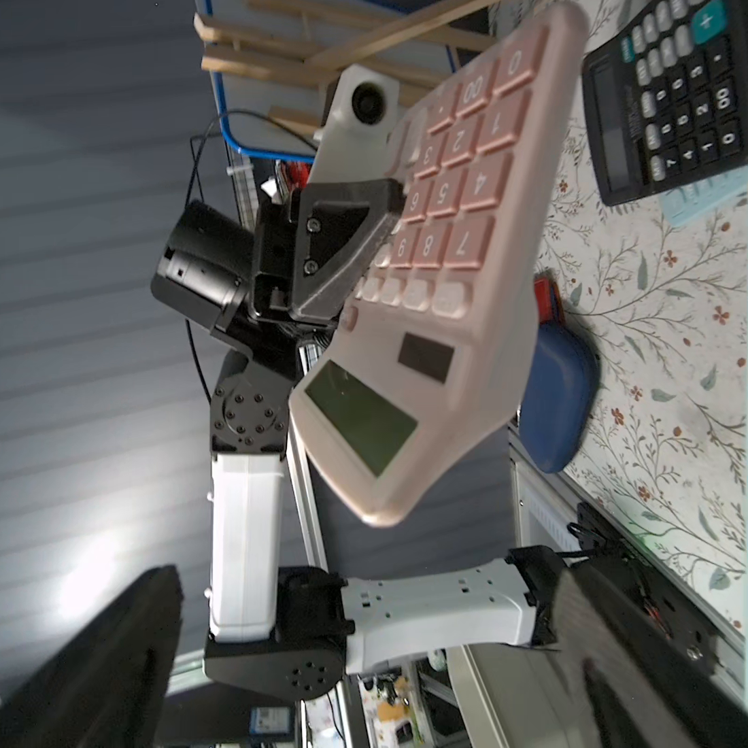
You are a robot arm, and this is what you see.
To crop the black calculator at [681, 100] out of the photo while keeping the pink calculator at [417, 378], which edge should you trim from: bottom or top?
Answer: Top.
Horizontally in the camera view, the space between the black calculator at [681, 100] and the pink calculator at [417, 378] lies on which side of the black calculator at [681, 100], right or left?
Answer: Left.
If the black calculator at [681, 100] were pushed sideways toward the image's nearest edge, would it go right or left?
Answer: Right.
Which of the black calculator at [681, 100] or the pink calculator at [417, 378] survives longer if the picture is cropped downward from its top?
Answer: The pink calculator.
